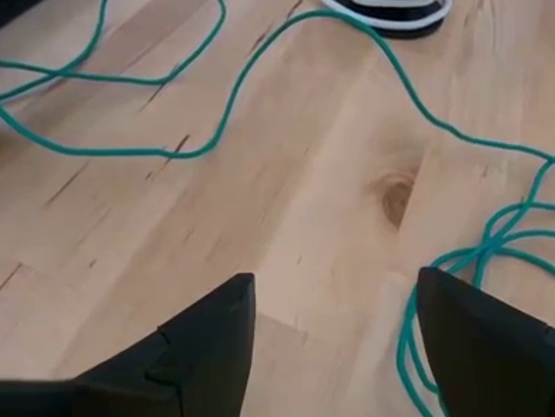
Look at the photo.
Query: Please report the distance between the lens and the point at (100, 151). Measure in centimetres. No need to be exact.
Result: 20
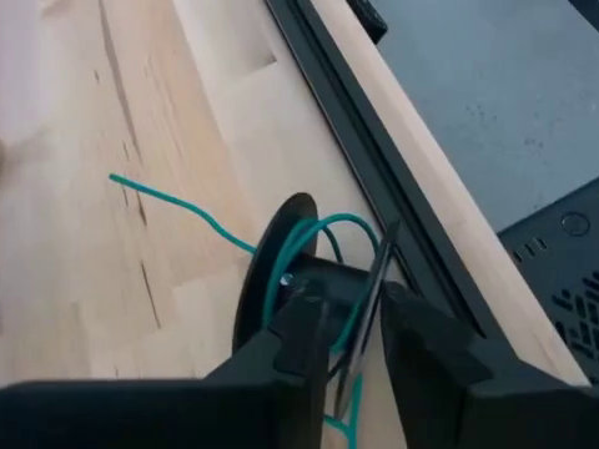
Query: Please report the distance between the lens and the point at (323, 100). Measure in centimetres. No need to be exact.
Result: 19
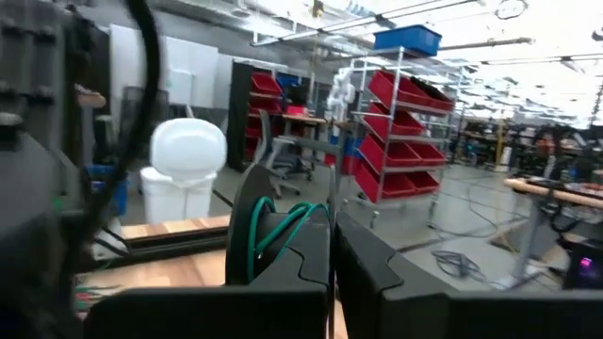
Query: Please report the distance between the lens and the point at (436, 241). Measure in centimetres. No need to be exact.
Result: 285
